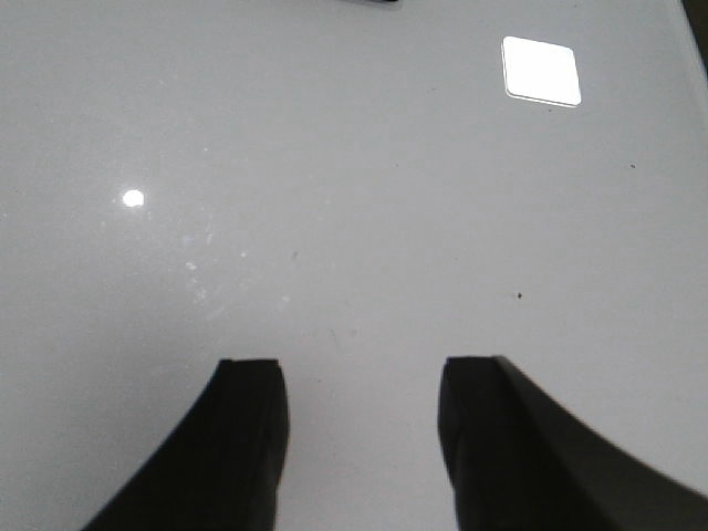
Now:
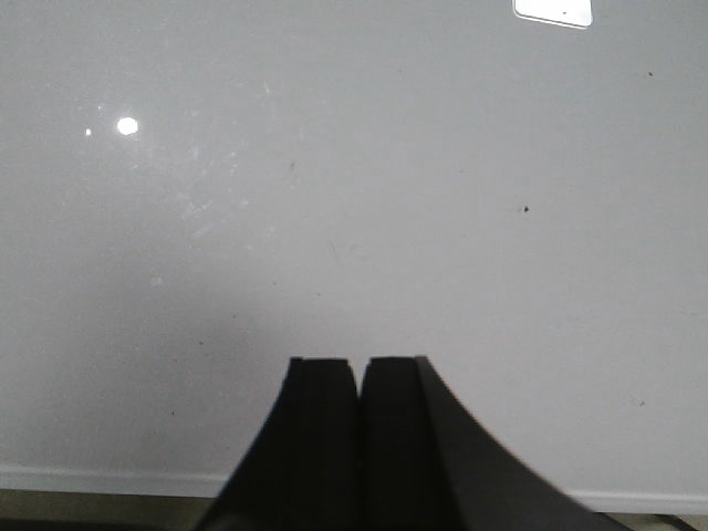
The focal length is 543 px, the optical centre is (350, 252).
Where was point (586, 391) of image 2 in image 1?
hidden
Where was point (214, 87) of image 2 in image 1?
[223, 182]
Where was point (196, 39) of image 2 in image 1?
[208, 138]
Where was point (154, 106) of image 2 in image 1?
[167, 200]
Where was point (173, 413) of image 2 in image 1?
hidden
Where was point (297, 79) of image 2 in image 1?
[300, 173]
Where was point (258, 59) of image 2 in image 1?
[265, 156]
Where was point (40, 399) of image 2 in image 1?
[43, 490]
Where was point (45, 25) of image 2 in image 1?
[69, 127]
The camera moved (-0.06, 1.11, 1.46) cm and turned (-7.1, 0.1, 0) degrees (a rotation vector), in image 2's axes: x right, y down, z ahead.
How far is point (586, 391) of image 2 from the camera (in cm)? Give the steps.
Match in image 1: hidden, so can't triangulate
Estimated depth ~ 31.5 cm
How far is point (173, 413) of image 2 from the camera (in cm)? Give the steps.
Match in image 1: hidden, so can't triangulate
Estimated depth ~ 27.4 cm
